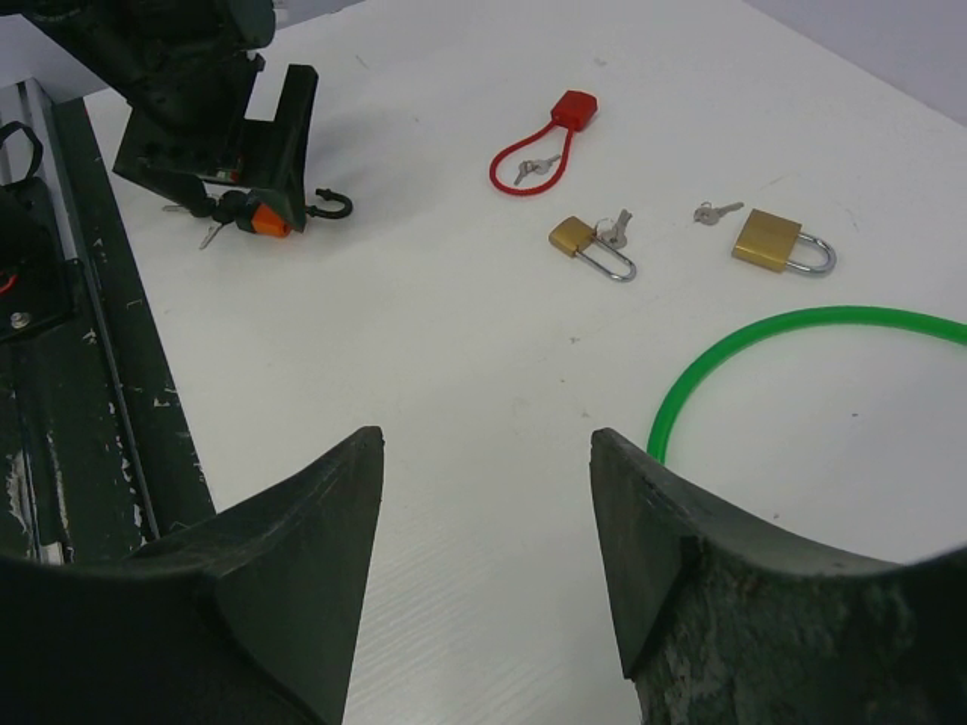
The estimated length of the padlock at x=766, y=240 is 7.2 centimetres.
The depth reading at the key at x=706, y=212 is 48.5 centimetres.
